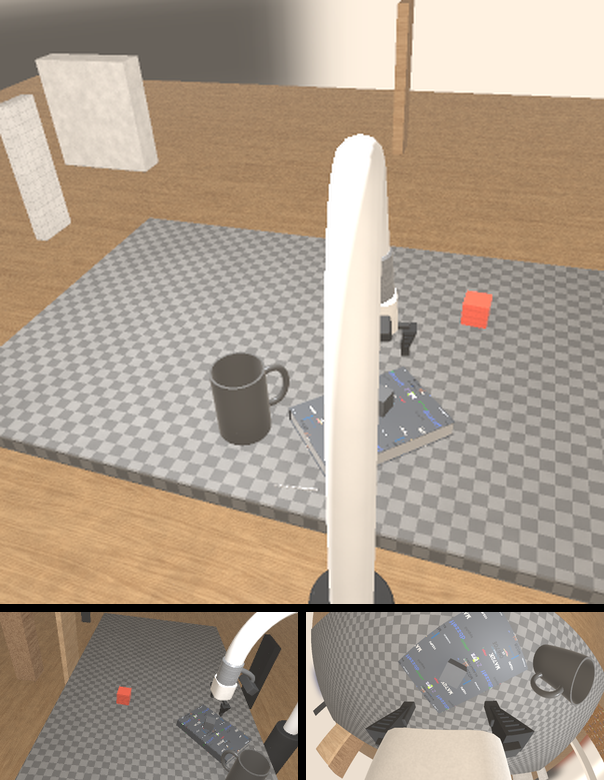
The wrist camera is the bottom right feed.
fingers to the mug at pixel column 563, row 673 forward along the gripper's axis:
2.1 cm
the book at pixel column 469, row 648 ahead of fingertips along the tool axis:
9.2 cm
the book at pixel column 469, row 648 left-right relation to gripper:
right
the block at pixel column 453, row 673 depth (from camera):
14.4 cm
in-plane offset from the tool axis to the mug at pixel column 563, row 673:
right 15.0 cm, then up 3.3 cm
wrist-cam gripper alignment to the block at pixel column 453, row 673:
right 0.2 cm, then up 0.5 cm
